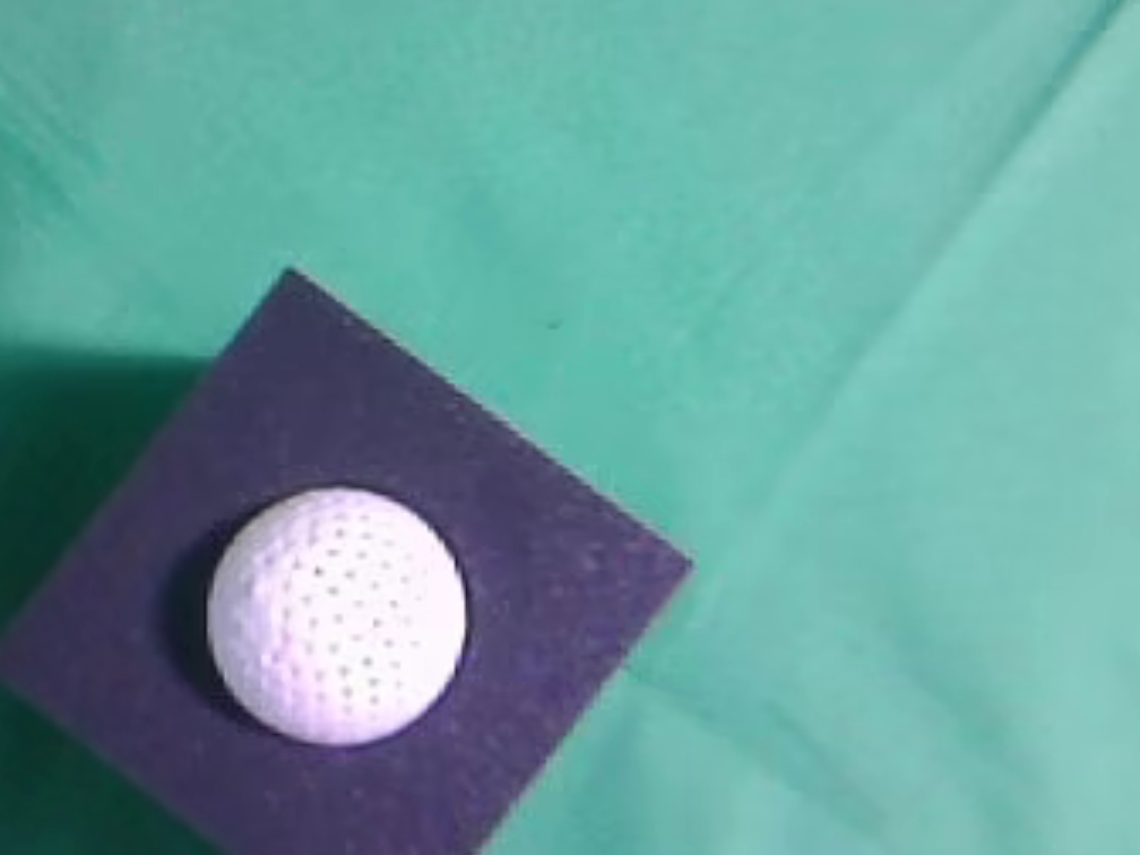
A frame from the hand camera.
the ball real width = 0.039 m
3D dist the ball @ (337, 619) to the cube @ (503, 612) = 0.027 m
